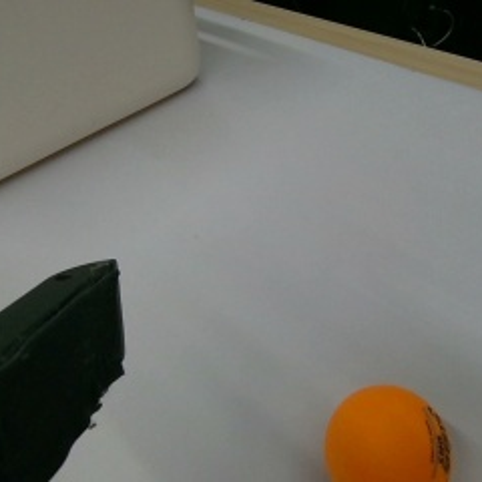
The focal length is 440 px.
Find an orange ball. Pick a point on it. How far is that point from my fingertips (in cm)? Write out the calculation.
Where the fingertips would meet: pixel (325, 266), depth ≈ 11.2 cm
Orange ball: pixel (386, 446), depth ≈ 12.9 cm
Ahead = object depth - fingertip depth = 12.9 - 11.2 = 1.7 cm
Right of the fingertips ≈ 2.0 cm
Down from the fingertips ≈ 5.4 cm
Straight-line distance = sqrt(ahead^2 + right^2 + down^2) = sqrt(1.7^2 + 2.0^2 + 5.4^2) = 6.0 cm
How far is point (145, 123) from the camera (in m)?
0.320
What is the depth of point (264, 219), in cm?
24.5
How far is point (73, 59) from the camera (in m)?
0.267
